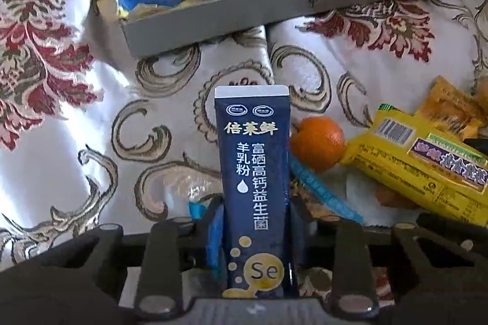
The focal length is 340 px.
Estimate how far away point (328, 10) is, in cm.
31.1
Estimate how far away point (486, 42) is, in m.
0.311
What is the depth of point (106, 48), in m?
0.280
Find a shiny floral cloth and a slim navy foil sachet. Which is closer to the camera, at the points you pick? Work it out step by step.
Shiny floral cloth: at (29, 134), depth ≈ 19.4 cm
Slim navy foil sachet: at (252, 116), depth ≈ 11.5 cm
Comparison: 11.5 < 19.4
Closer: slim navy foil sachet
